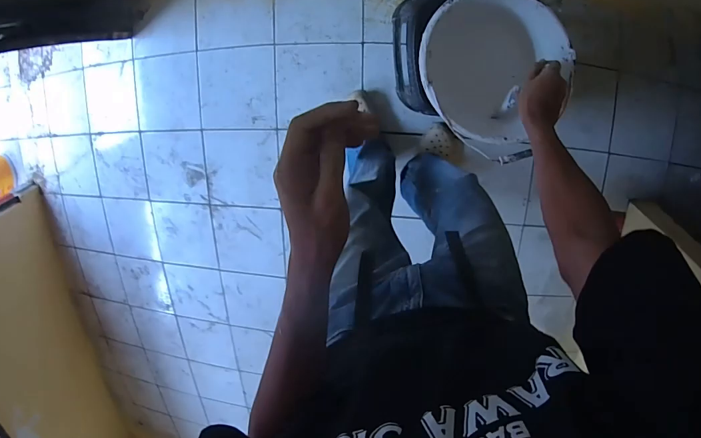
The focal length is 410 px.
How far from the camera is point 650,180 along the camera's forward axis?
128.0 cm

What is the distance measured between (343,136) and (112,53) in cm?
157.7

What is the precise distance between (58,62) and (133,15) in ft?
1.813

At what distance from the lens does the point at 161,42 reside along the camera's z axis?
53.82 inches

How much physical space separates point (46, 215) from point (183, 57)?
1.282 m

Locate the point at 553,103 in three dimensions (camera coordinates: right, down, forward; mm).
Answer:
(326, -183, 579)

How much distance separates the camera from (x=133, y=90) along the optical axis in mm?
1475

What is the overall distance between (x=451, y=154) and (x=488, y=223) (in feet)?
2.091

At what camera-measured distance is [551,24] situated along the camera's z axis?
602 millimetres

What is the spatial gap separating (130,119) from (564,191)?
166.5cm

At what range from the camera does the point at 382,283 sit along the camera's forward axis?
25.53 inches

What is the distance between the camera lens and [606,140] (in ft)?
4.142

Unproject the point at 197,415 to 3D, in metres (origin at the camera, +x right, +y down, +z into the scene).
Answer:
(-0.947, 1.236, 2.216)

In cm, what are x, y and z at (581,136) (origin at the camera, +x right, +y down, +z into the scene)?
(84.6, -30.0, 130.3)

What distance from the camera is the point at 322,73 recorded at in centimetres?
133.7

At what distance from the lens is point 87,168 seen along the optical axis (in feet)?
5.287

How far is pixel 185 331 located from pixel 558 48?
2.020m

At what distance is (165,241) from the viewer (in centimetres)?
172.6
